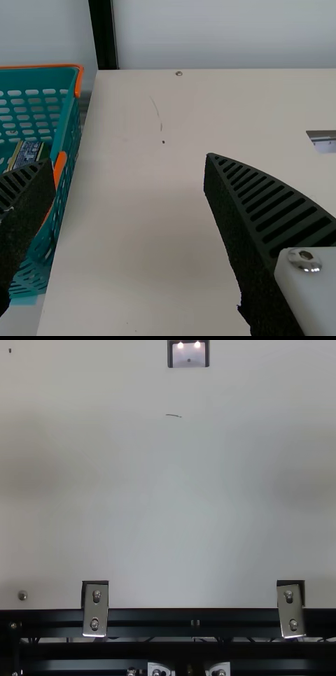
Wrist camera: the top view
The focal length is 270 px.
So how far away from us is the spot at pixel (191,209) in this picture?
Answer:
About 350 millimeters.
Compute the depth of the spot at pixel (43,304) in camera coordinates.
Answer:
About 266 millimeters.
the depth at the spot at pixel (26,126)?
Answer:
About 554 millimeters.
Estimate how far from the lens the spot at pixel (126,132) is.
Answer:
About 436 millimeters.
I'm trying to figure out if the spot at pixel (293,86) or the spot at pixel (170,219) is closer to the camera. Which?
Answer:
The spot at pixel (170,219).
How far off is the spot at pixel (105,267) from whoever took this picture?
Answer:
About 295 millimeters.
